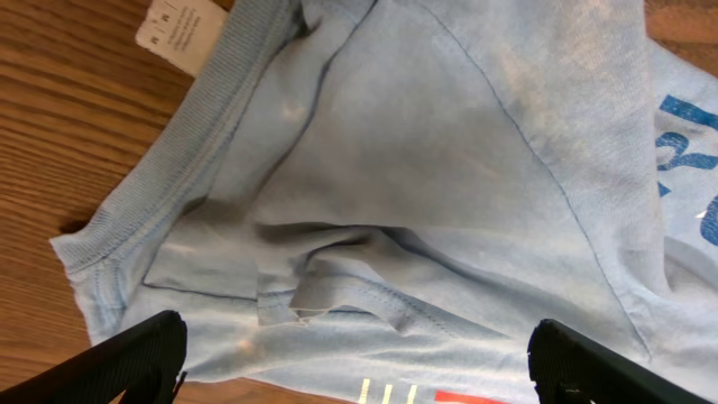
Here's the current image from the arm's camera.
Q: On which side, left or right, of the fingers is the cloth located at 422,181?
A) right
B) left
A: A
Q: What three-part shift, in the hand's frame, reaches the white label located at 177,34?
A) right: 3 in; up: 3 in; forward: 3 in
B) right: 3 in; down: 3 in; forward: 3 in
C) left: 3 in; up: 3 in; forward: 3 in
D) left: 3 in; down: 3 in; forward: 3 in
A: C
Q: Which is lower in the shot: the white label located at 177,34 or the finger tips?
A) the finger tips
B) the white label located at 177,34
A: A
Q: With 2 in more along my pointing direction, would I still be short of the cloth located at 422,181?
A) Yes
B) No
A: A
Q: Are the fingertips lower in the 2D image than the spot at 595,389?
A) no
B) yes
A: A
